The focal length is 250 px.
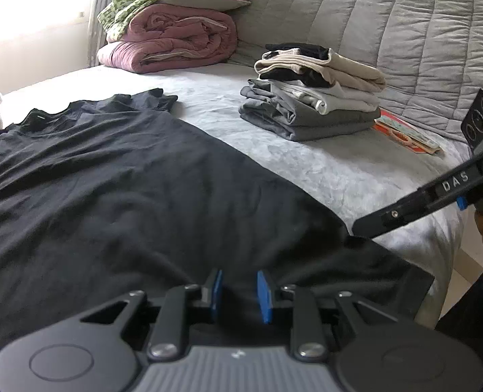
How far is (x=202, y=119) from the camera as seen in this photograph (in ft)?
1.305

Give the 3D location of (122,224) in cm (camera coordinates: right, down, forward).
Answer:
(-9.4, 2.1, 18.2)

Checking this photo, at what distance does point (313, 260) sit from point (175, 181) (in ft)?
0.470

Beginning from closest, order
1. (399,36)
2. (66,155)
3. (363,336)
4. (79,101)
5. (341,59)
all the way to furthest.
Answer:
(363,336) → (66,155) → (341,59) → (79,101) → (399,36)

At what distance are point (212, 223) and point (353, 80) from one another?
324mm

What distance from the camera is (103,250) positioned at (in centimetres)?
15.9

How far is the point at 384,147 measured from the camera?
40.0cm

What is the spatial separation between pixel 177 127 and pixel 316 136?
210 millimetres

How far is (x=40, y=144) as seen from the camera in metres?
0.301

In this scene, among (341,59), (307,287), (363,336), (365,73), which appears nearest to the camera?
(363,336)

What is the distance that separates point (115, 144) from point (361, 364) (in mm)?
335

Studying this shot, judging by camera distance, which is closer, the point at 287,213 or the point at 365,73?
the point at 287,213

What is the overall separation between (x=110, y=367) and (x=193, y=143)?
0.287m

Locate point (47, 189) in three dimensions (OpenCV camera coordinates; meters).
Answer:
(-0.204, -0.011, 0.207)

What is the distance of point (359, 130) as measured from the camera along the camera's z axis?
0.445 meters

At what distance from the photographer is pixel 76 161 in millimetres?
246

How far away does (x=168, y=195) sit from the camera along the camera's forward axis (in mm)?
218

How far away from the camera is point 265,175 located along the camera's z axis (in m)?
0.252

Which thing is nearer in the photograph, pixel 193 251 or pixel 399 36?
pixel 193 251

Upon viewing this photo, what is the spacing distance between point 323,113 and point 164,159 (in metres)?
0.238

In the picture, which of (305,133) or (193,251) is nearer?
(193,251)

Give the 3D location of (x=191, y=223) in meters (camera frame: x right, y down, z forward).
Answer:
(-0.039, 0.021, 0.193)

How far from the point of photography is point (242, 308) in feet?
0.453
